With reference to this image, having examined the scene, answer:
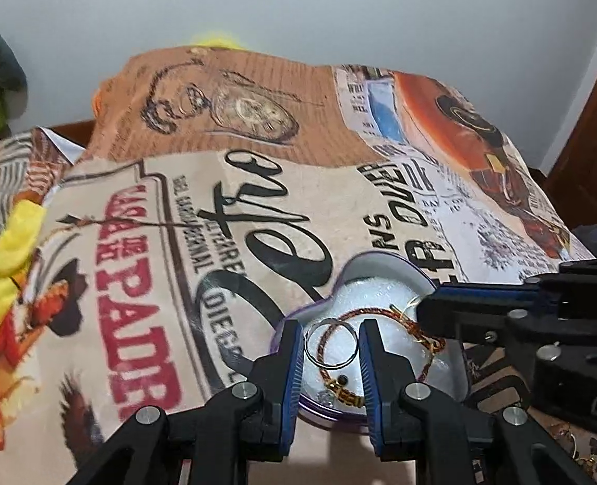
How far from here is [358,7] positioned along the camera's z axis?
997 millimetres

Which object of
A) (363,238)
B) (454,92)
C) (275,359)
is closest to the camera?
(275,359)

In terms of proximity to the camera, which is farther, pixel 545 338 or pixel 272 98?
pixel 272 98

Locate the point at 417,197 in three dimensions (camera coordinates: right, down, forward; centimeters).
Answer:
(11.8, -4.6, 30.2)

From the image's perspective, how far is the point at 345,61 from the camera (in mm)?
1172

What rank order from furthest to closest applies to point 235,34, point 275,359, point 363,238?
point 235,34
point 363,238
point 275,359

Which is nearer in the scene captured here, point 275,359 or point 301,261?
point 275,359

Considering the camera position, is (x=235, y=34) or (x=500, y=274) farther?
(x=235, y=34)

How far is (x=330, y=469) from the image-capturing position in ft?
0.429

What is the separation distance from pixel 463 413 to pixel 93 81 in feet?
4.860

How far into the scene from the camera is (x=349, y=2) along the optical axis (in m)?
0.980

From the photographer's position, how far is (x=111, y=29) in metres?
0.875

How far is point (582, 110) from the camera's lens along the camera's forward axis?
1.279 m

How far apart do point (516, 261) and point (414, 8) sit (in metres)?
1.290

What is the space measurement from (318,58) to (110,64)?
33.60 inches

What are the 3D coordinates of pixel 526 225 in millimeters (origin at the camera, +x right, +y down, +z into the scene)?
(274, -22, 316)

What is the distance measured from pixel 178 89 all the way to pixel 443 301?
0.426 meters

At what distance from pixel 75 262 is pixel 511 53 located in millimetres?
1830

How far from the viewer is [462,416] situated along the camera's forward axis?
0.205 ft

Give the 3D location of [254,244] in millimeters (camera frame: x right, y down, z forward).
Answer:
(-29, 1, 209)

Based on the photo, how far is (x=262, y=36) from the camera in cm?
105.1

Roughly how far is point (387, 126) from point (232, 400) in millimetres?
557

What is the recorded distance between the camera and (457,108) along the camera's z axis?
56.5 cm
